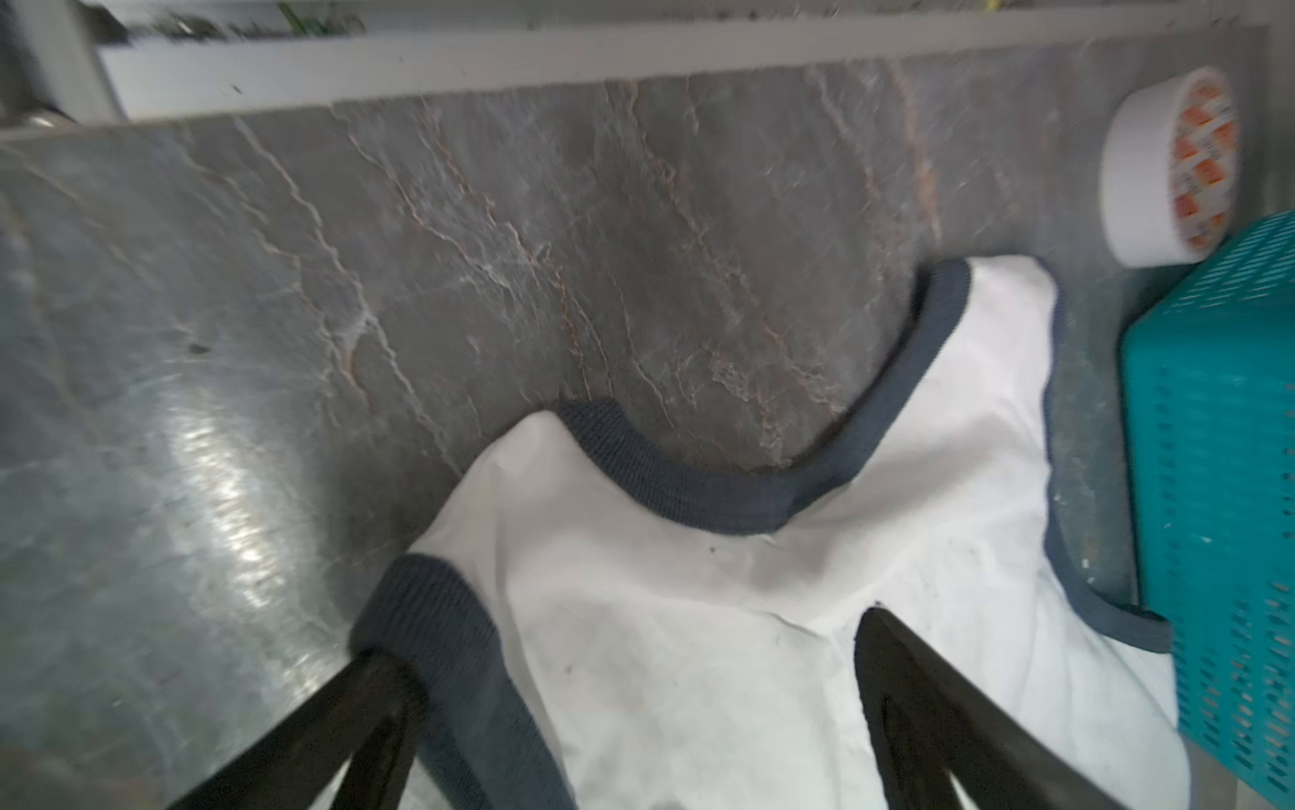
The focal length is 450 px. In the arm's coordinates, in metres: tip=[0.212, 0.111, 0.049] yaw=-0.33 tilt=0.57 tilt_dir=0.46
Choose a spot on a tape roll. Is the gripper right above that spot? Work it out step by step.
Tape roll: pixel (1156, 169)
Spot straight below the gripper: (590, 578)
Error right in the image ≈ 0.293 m
Error up in the image ≈ 0.144 m
Image right, in the arm's axes = (cos(yaw), sin(yaw)) = (cos(-0.33), sin(-0.33)) = (0.946, -0.324)
Image up, in the arm's axes = (-sin(yaw), cos(yaw)) = (0.324, 0.946)
Move = error right · image right + error up · image up = 0.293 · (0.946, -0.324) + 0.144 · (0.324, 0.946) = (0.324, 0.041) m
Target = tip + move = (0.212, 0.111) + (0.324, 0.041) = (0.536, 0.152) m
Distance to move = √(0.324² + 0.041²) = 0.327 m
Lined up (within 0.02 m)? 0.327 ≥ 0.02, so no
